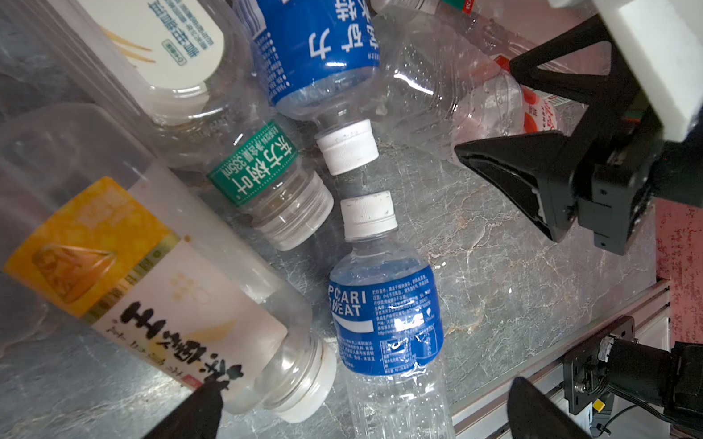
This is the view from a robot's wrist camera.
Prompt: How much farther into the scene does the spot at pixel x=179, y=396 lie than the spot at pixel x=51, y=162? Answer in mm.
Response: ~64 mm.

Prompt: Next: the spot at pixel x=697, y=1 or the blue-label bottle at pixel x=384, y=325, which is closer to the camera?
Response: The spot at pixel x=697, y=1.

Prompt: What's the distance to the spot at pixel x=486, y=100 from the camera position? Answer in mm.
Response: ~191 mm.

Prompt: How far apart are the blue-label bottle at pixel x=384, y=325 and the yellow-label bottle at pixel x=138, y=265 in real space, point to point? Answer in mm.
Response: ~107 mm.

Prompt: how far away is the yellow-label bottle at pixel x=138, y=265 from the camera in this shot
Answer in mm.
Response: ~103 mm.

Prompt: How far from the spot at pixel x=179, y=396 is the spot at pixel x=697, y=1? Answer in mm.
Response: ~256 mm.

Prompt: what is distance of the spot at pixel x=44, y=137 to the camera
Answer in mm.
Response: ~96 mm.

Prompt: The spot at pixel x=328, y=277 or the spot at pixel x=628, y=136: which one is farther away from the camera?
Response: The spot at pixel x=328, y=277.

